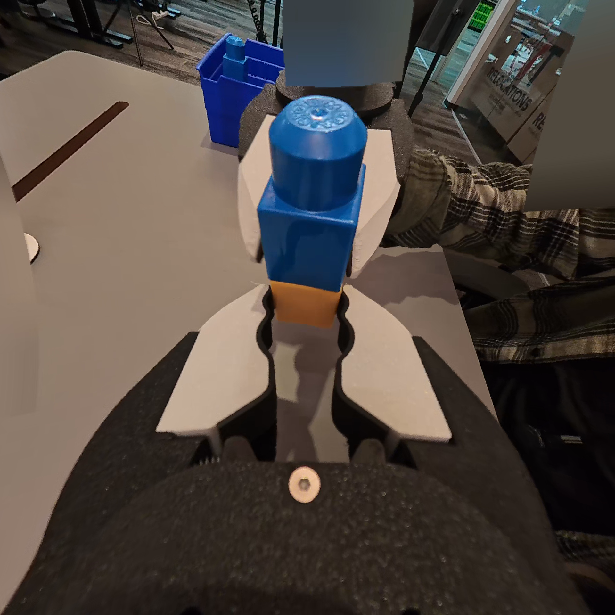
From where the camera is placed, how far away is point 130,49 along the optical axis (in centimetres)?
226.1

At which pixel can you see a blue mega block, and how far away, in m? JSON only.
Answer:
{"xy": [309, 239], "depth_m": 0.085}

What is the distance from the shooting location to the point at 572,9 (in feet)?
7.809

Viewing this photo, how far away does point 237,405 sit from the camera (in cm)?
6.8

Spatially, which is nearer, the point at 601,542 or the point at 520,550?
the point at 520,550

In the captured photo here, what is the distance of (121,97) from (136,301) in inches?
17.97

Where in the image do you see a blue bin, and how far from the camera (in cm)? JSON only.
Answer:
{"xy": [233, 100], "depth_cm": 39.8}

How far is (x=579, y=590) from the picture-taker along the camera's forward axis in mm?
248

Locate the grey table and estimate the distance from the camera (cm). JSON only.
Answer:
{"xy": [133, 233], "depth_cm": 31.5}

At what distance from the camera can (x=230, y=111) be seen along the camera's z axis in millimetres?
412

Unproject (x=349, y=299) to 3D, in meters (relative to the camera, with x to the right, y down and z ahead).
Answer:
(0.018, -0.003, 0.113)

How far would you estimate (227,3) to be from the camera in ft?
12.165

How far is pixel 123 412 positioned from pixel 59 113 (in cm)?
58.6

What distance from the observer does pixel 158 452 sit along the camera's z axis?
0.057 metres

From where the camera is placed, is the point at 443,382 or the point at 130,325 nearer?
the point at 443,382

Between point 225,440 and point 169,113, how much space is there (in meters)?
0.616

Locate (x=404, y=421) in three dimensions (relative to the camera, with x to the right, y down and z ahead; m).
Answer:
(0.024, 0.029, 0.065)

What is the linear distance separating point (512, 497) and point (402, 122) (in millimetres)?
178

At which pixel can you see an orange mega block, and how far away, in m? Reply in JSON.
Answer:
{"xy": [304, 306], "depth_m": 0.121}

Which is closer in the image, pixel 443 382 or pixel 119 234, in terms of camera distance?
pixel 443 382

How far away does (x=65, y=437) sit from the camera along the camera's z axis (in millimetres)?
198
